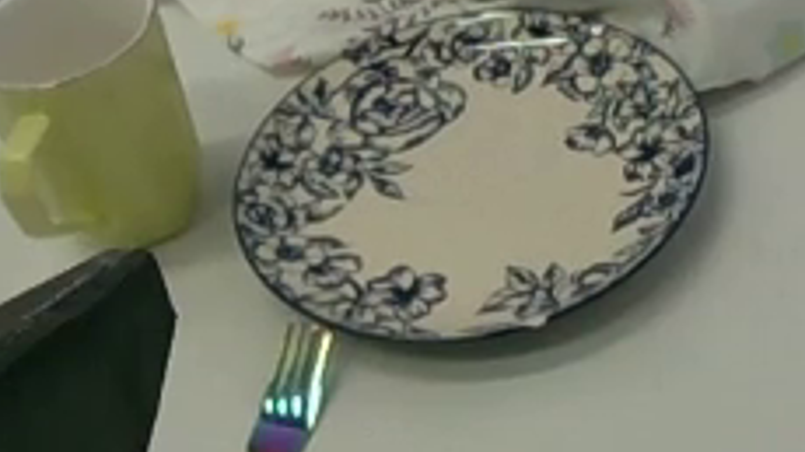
**Suppose the frame gets spun around a half turn. Would the yellow-green mug near <71, 71> then be to the left or right of the fork near <306, 362>?**
right

**Printed on a clear overhead transparency and flipped over, which side of the fork near <306, 362> would the yellow-green mug near <71, 71> show up on, left or right?**
right

